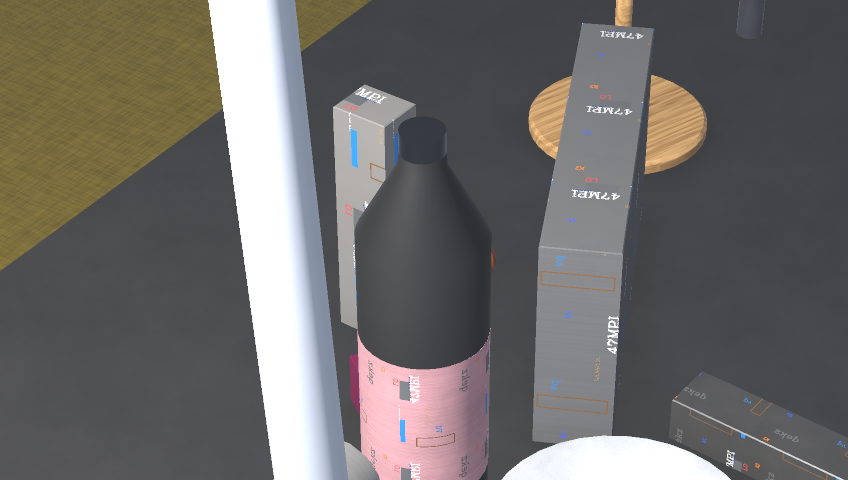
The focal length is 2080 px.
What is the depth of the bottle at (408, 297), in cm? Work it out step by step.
Real size ≈ 8.6 cm
Opposite edges: (356, 297), (490, 297)
Size in the image = 490 - 356 = 134 px
Depth = focal length * real size / size in the image = 2080 * 8.6 / 134 = 133.5 cm
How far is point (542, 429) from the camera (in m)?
1.509
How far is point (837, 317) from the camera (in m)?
1.633
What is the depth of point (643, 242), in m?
1.714
